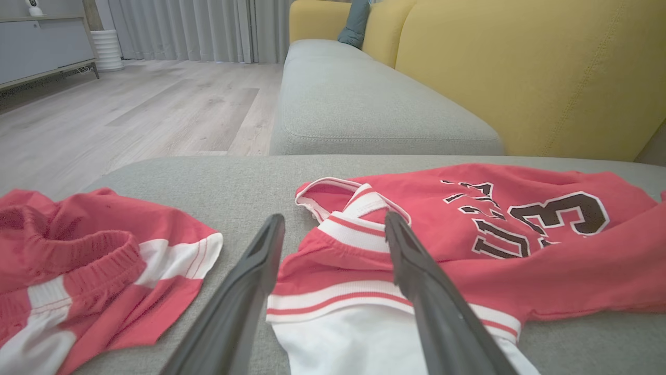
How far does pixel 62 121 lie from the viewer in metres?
1.346

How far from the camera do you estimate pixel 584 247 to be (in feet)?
0.552

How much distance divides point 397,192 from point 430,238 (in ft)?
0.222

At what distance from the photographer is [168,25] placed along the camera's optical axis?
2884mm

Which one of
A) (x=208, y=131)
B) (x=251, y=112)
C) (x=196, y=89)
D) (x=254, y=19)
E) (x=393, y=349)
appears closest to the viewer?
(x=393, y=349)

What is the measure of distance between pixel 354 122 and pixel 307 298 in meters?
0.464

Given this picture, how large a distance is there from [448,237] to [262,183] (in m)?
0.207

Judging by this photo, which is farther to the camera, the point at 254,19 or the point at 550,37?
the point at 254,19

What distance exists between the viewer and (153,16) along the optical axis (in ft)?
9.230

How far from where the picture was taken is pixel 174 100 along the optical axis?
1.745m

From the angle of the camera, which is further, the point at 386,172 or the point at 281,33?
the point at 281,33

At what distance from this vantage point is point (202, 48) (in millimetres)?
3058

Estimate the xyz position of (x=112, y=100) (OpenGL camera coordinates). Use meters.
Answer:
(-1.521, 0.678, -1.682)

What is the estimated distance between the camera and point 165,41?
296.8 cm

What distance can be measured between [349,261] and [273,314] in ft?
0.191

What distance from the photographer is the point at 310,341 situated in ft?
0.479

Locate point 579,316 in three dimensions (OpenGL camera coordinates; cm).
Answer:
(17.4, -8.3, -17.0)

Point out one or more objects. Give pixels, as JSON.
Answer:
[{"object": "striped sleeve band", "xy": [354, 301]}]
